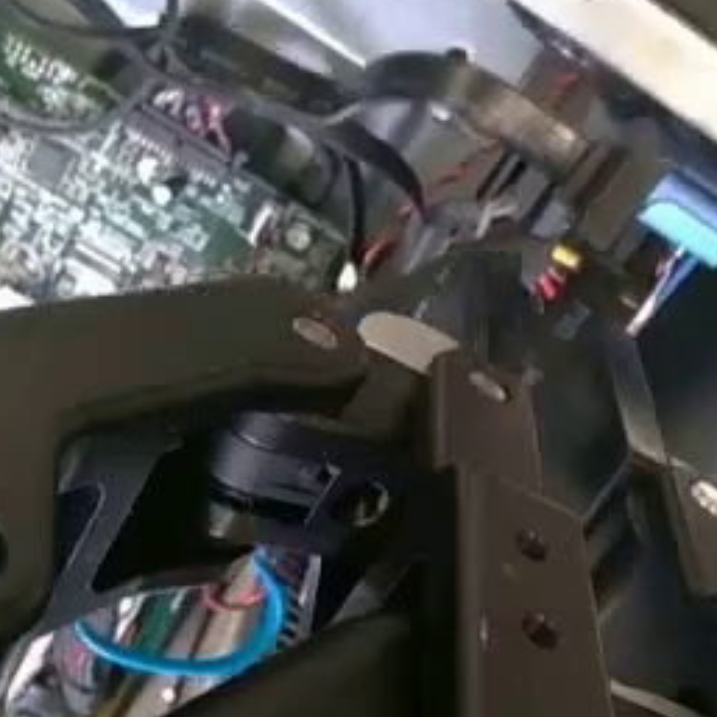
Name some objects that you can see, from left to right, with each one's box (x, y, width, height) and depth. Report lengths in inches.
1. blue cable: [75, 555, 212, 126]; 10.4 in
2. black cable: [176, 11, 415, 168]; 5.8 in

